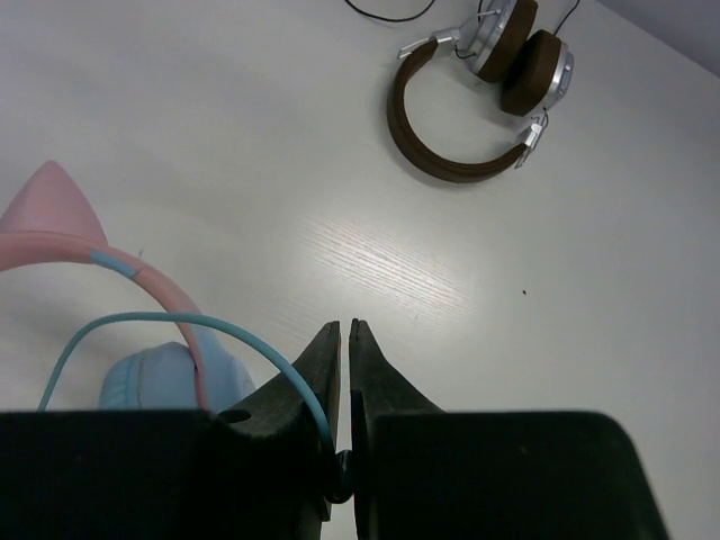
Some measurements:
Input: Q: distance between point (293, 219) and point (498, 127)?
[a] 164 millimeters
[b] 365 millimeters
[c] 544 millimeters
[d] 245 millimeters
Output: d
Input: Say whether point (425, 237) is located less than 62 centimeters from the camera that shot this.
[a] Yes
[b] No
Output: a
